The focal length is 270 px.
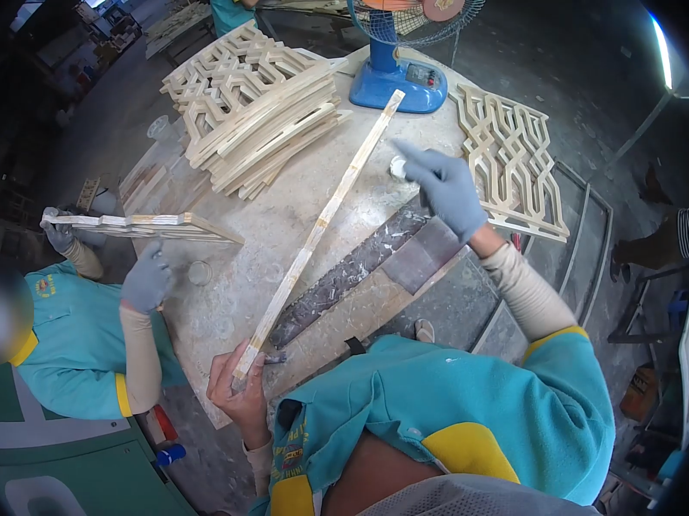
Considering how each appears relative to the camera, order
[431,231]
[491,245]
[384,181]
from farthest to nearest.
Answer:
[384,181]
[431,231]
[491,245]

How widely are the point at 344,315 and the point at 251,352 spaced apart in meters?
0.308

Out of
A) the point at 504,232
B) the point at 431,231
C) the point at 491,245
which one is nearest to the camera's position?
the point at 491,245

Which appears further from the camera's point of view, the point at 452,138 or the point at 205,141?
the point at 452,138

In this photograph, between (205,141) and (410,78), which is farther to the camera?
(410,78)

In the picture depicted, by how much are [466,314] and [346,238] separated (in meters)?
1.019

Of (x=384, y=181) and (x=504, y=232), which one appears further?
(x=504, y=232)

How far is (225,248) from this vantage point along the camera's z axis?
0.668 metres

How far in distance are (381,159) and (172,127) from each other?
71.2 centimetres

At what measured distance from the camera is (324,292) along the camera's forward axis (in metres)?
0.597

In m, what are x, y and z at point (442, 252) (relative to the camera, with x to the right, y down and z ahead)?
(0.215, -0.013, 0.550)

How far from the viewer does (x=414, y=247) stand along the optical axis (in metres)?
0.578

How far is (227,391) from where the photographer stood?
274 mm

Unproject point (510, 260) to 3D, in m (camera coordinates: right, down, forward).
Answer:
(0.206, 0.002, 0.281)

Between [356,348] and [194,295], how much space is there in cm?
47.7

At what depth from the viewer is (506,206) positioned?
523 millimetres

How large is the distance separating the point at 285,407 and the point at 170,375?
1791 mm

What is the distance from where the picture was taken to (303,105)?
50.0 cm

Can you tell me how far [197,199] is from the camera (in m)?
0.713

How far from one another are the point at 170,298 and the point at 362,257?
56.8 centimetres

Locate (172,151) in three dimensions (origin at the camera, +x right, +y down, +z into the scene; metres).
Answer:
(-0.627, -0.402, 0.767)

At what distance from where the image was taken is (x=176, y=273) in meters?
0.657

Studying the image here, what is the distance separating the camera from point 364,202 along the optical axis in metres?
0.630
